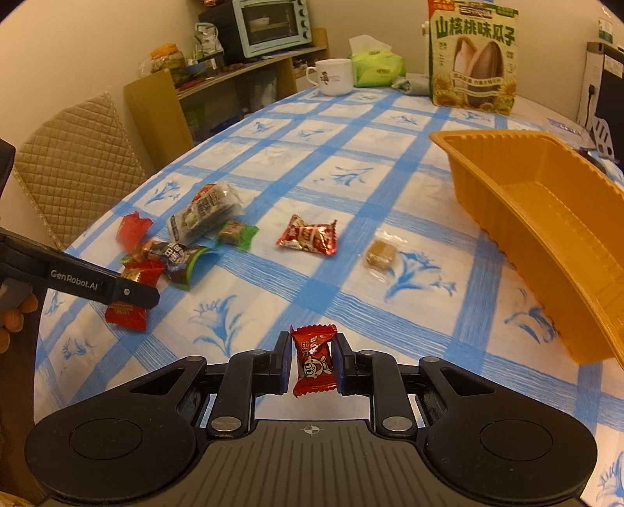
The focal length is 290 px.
Looking at this photo, what's the depth of the tissue pack at pixel <374, 66> (centimeters)? Answer in JSON. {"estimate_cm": 57.6}
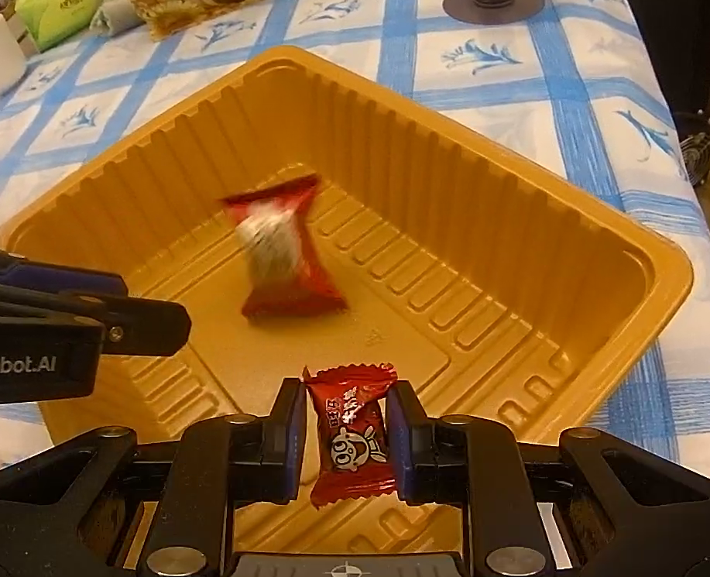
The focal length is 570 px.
Looking at this photo, what's the depth of the small red milk candy at pixel <351, 431> (centimeters)? Answer in JSON. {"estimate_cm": 13.1}
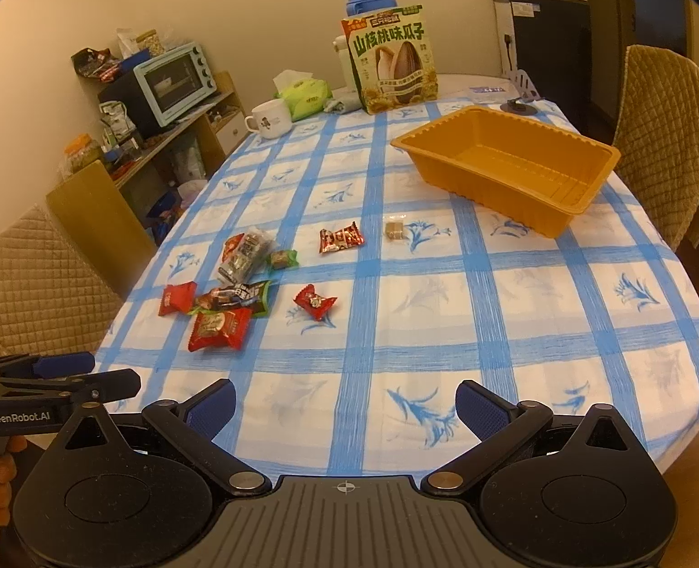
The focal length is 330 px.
Looking at this photo, what's the depth of the glossy orange plastic tray at pixel <510, 169> (centimeters)? Answer in JSON. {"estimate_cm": 45.1}
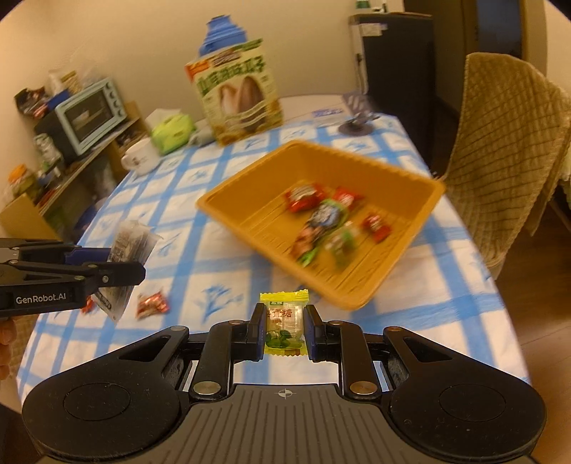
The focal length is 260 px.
Looking at this photo, what's the depth of the toaster oven at pixel <89, 114> (centimeters)? Answer in JSON. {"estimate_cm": 98.5}
